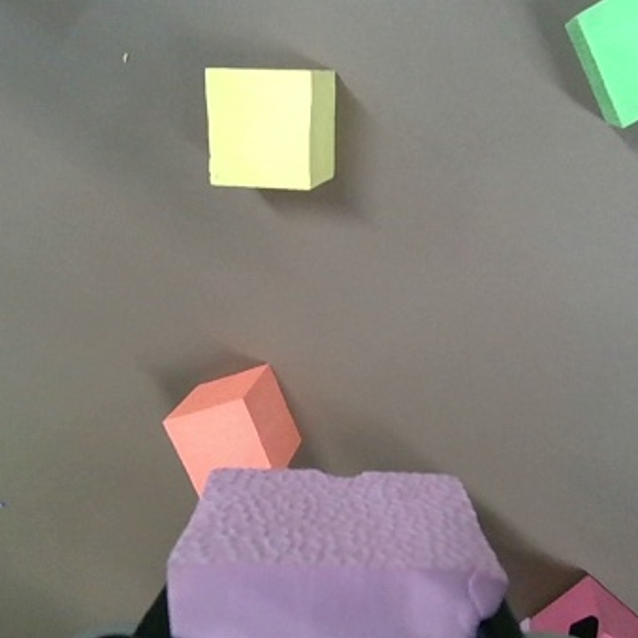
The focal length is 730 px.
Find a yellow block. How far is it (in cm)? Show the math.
Position in the image: (270, 127)
Endpoints: (270, 68), (270, 189)
Span in pixels = 189 - 68 = 121 px
True span ≈ 6.4 cm
Depth = focal length × true span / span in pixels = 730 × 6.4 / 121 = 38.6 cm
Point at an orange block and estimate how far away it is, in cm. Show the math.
Position in the image: (232, 426)
Endpoints: (174, 447), (288, 410)
Span in pixels = √((288 - 174)² + (447 - 410)²) = 120 px
True span ≈ 8.1 cm
Depth = focal length × true span / span in pixels = 730 × 8.1 / 120 = 49.3 cm
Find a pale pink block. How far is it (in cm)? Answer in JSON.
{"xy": [326, 603], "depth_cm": 12.1}
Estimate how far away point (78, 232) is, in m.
0.50
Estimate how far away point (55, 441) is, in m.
0.56
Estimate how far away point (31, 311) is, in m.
0.53
